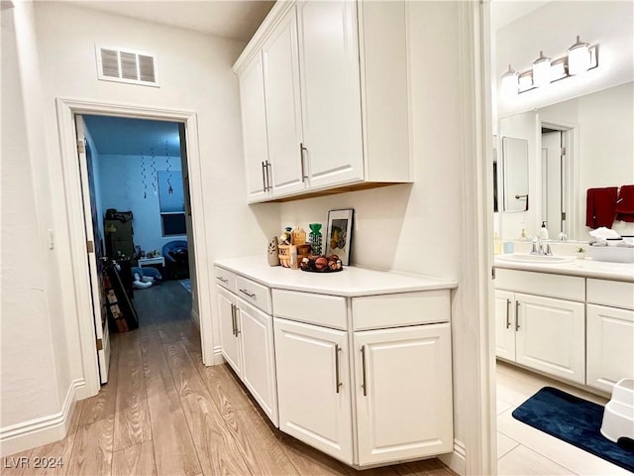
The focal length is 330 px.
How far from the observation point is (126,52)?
8.34ft

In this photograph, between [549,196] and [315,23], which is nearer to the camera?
[315,23]

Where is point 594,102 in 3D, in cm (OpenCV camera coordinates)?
(198, -96, 237)

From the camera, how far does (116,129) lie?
5.19 m

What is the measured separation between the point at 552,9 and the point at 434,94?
73.8 inches

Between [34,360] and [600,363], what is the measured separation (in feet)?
10.9

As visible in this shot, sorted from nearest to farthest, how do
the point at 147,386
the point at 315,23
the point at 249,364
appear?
the point at 315,23 → the point at 249,364 → the point at 147,386

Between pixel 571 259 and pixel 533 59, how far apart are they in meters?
1.62

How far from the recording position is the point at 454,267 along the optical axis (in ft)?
4.93

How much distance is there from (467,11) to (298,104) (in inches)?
38.6

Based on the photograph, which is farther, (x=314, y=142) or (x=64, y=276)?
(x=64, y=276)

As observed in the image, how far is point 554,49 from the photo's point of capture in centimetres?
254

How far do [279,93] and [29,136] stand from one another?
1456 mm

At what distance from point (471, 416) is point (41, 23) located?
3.53 m

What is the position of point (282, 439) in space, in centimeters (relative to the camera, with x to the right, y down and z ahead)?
(-19, 111, 184)

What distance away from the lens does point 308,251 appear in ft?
7.61

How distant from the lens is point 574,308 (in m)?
2.11

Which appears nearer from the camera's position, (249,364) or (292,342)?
(292,342)

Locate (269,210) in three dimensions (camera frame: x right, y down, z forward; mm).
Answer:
(-440, -255, 3111)

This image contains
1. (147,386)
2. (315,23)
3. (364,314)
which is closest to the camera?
(364,314)

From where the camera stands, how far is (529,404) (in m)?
2.10

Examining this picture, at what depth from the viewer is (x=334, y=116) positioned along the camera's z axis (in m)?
1.72

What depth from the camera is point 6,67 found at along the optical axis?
1.74m
